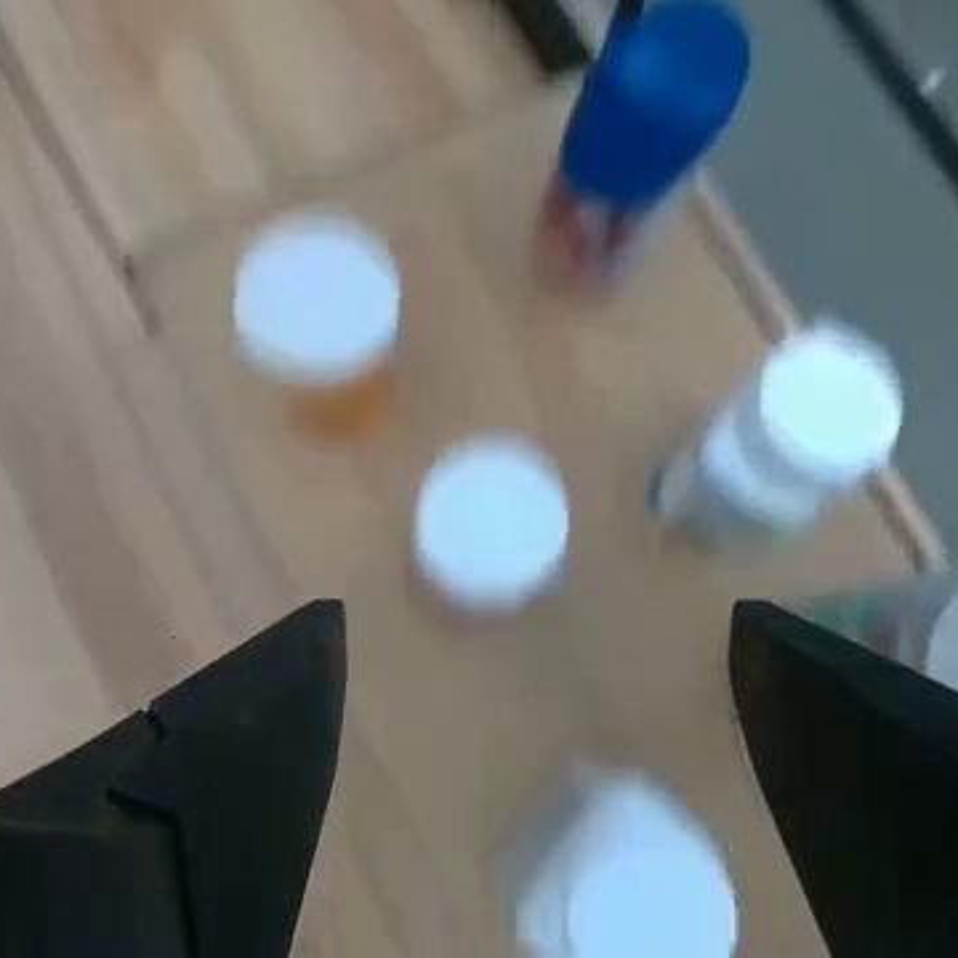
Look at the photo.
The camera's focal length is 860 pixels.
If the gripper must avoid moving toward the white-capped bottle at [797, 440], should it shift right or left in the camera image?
Left.
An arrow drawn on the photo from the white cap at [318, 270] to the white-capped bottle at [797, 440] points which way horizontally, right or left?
Right.
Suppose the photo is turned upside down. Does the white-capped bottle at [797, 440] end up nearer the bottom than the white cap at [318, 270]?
No.
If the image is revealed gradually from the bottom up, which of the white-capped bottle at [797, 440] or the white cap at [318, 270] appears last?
The white cap.
